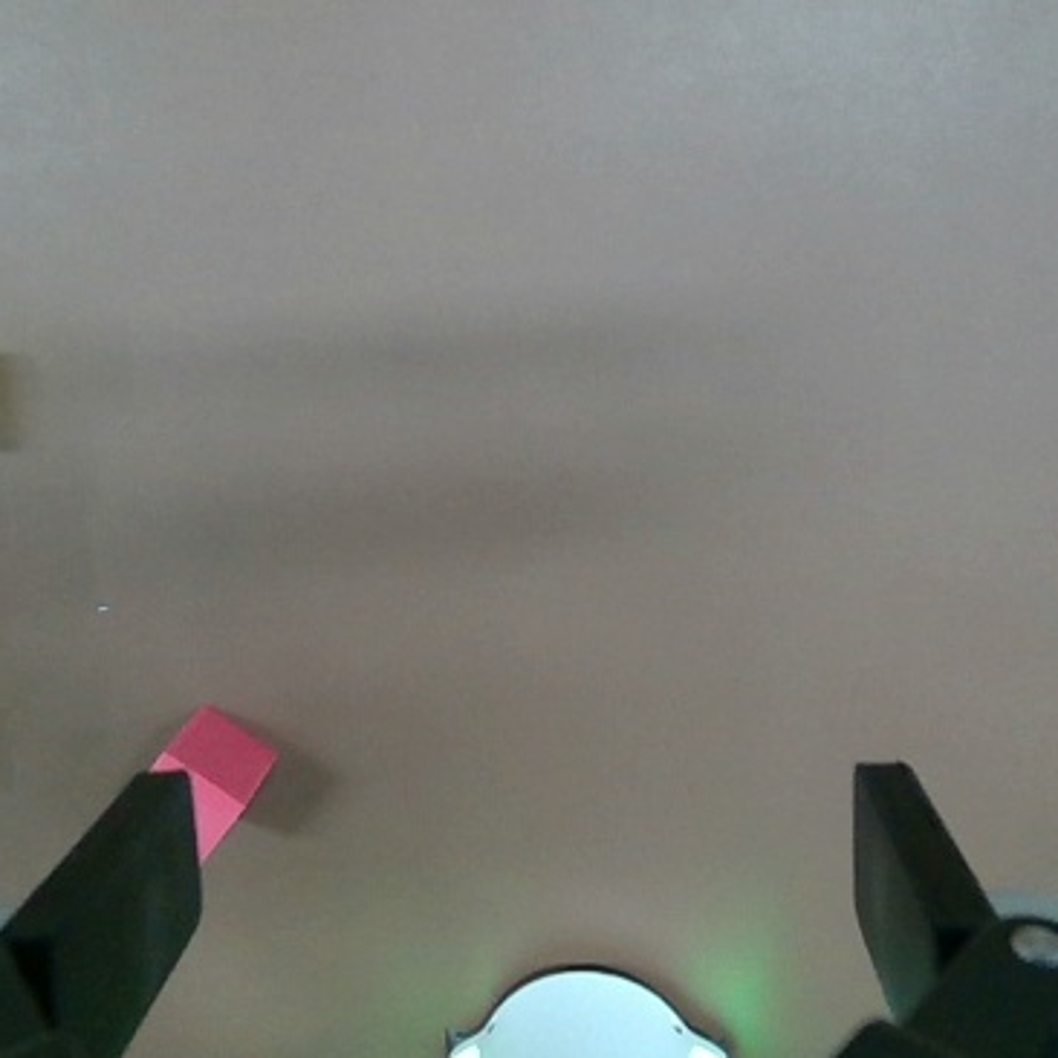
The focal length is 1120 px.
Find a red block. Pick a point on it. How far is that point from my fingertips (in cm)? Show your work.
Where the fingertips would meet: at (528, 781), depth ≈ 16.4 cm
Red block: at (212, 770), depth ≈ 67.8 cm
Forward = object depth − fingertip depth = 67.8 − 16.4 = 51.4 cm
Right of the fingertips ≈ -22.6 cm
Down from the fingertips ≈ 18.2 cm
Total distance = √(forward² + right² + down²) = √(51.4² + (-22.6)² + 18.2²) = 59.0 cm
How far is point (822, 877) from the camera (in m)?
0.72
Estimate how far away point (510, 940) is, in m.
0.74
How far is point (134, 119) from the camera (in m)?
0.65
